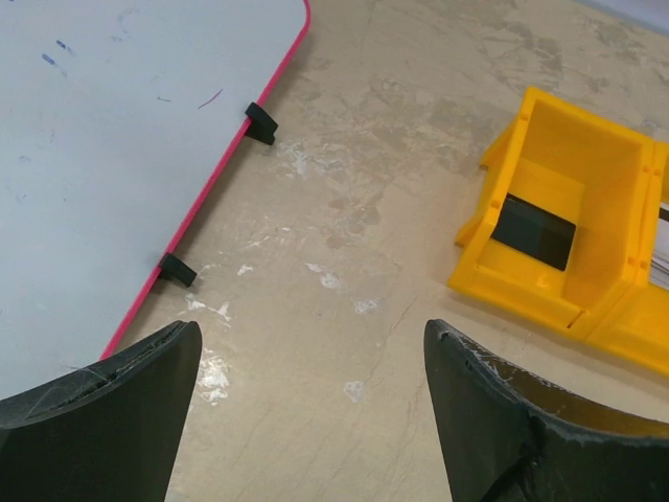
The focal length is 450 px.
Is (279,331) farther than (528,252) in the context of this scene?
No

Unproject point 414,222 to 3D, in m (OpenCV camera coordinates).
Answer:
(0.073, -0.026, 0.414)

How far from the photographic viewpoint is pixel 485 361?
0.103 m

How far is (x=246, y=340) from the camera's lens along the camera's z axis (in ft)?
1.180

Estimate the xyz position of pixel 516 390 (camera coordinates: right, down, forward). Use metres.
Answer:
(0.035, 0.027, 0.086)

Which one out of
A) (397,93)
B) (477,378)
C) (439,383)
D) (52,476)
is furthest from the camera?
(397,93)

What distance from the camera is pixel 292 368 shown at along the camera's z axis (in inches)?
14.05

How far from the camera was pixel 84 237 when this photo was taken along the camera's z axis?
303 millimetres

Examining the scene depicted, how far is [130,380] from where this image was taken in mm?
95

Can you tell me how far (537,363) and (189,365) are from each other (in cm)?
33.6

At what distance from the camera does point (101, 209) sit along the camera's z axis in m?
0.310

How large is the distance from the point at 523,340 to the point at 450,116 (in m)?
0.231

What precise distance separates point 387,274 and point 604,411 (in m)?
0.318

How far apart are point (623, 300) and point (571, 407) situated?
12.40 inches

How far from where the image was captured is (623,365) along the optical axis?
0.391 meters

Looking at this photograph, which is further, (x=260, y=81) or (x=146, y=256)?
(x=260, y=81)

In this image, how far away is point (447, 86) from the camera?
1.553 ft
